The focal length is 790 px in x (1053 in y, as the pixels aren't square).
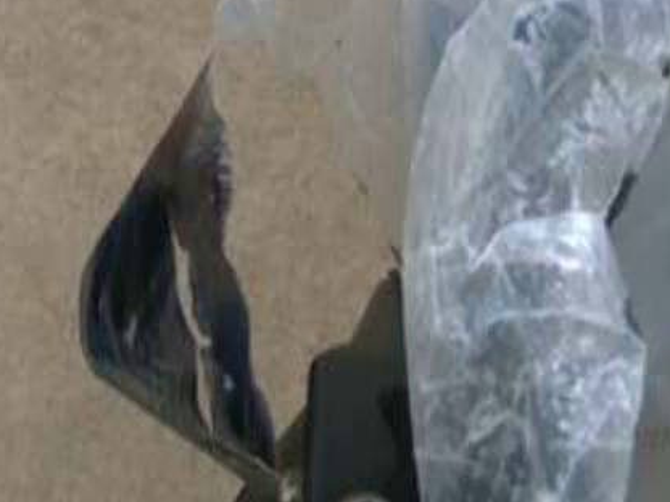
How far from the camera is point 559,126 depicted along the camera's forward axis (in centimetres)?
10.2

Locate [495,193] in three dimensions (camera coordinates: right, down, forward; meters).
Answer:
(0.021, -0.005, 0.103)

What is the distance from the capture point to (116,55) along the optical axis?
575 millimetres

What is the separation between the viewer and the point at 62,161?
52.9cm

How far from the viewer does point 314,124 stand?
0.56 metres

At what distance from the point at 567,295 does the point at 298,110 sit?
1.565 ft

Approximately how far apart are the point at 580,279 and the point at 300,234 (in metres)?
0.43

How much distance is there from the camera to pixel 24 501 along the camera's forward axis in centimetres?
42.5

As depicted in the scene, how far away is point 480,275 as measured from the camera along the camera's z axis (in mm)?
101

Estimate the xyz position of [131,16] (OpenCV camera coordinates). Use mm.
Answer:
(-147, -127, 592)

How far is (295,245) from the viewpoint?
517 millimetres

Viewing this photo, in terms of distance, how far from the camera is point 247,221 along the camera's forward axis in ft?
1.71

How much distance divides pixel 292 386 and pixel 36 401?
147 millimetres

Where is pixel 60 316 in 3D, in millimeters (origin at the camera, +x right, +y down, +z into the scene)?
(-163, 30, 477)

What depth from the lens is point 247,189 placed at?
53.1 cm
